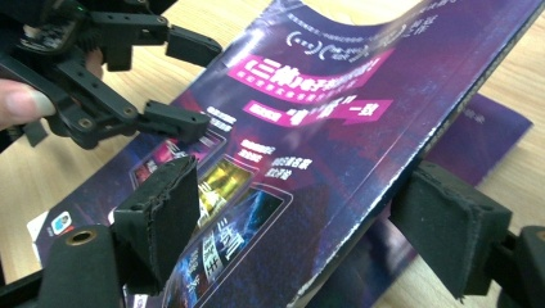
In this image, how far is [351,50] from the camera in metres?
0.183

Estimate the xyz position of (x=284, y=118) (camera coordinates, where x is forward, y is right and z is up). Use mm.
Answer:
(176, 8, 22)

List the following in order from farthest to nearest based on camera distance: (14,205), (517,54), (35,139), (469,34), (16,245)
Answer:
(35,139)
(14,205)
(16,245)
(517,54)
(469,34)

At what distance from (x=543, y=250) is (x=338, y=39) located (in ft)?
0.561

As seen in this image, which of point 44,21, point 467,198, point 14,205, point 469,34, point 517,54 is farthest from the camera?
point 14,205

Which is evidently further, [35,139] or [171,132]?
[35,139]

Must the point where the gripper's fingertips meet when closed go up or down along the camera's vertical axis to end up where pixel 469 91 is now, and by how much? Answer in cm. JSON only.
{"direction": "up", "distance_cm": 2.4}

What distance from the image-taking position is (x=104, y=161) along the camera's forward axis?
0.256 meters

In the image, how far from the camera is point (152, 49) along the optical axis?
1.058 ft

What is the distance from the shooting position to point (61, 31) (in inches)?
6.26

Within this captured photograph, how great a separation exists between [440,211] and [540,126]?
0.143 m

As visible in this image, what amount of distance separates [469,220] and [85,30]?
0.216 metres

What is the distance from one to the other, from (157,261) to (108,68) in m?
0.198

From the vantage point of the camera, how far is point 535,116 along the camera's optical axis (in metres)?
0.161

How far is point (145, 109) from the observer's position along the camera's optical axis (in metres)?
0.159

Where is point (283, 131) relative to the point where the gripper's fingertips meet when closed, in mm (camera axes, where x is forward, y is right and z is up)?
(59, -1, 20)

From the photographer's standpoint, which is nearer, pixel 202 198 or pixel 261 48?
pixel 202 198

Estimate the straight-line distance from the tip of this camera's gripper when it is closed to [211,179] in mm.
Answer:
76

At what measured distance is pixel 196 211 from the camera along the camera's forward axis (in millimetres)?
90

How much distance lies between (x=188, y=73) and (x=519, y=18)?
257 mm

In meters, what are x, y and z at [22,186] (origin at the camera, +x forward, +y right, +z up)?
(0.276, -0.248, -0.033)

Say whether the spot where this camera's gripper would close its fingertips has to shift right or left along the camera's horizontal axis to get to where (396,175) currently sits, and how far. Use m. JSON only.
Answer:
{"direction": "right", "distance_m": 0.024}

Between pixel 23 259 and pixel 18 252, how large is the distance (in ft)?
0.040

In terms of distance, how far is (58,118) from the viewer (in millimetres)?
158

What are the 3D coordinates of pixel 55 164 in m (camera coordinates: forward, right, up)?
(0.277, -0.216, -0.011)

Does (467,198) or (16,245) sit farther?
(16,245)

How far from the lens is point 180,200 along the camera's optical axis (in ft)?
0.256
